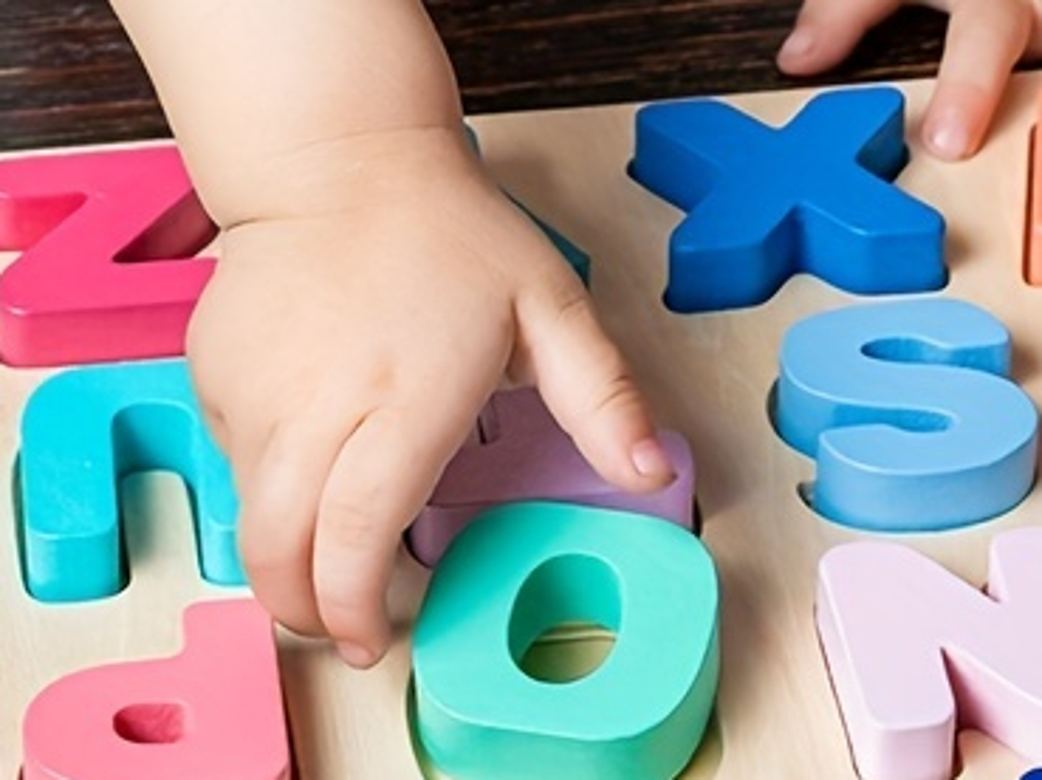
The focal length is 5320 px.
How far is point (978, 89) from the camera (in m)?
0.831
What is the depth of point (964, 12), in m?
0.849
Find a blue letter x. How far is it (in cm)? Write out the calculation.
Position in the image: (786, 199)
Edge pixels: (628, 173), (944, 221)
Span in the image = sqrt((944 - 628)**2 + (221 - 173)**2) = 320 px
True span ~ 4.8 cm
Distance from the camera = focal length * true span / span in the image = 5320 * 4.8 / 320 = 79.8 cm
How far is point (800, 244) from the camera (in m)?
0.801
